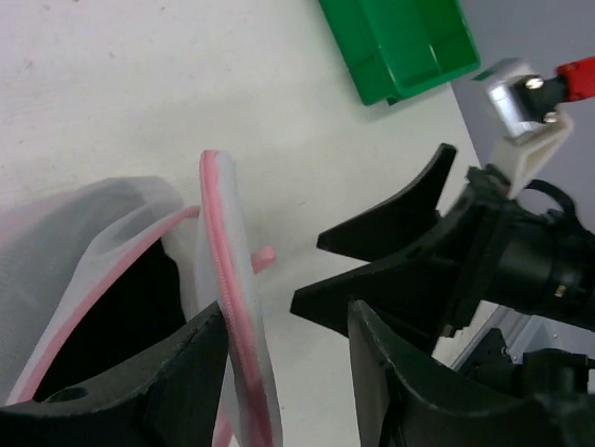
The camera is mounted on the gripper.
Depth-wise, of the bra at (121,328) and pixel (344,56), the nearer is the bra at (121,328).
From where the picture was taken, pixel (251,425) is about 13.4 cm away.
Relative to the camera, pixel (38,75) sits at a depth of 30.2 cm.
The range from the camera to pixel (259,15) is 43.9 cm.
The distance from the camera to pixel (123,398) is 6.5 cm.
Between pixel (238,89) and pixel (41,238), the greater distance from the camera belongs to pixel (238,89).
The vector from pixel (238,89) to pixel (41,238) has a length of 22.0 cm.
